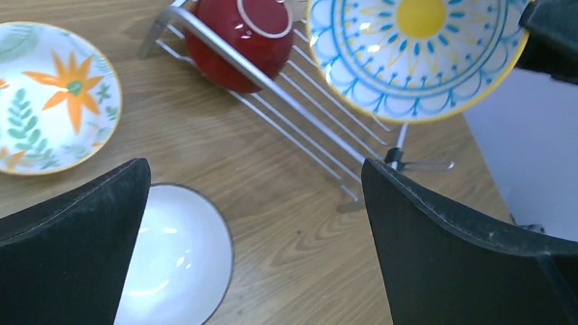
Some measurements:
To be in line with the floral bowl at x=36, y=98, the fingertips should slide 19.0 cm left.
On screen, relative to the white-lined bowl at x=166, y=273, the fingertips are higher.
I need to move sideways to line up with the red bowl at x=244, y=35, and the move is 1.7 cm left.
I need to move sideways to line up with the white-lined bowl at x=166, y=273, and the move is 8.2 cm left.
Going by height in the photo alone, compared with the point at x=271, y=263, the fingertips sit higher.
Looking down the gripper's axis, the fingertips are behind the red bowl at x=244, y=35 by 19.6 cm.
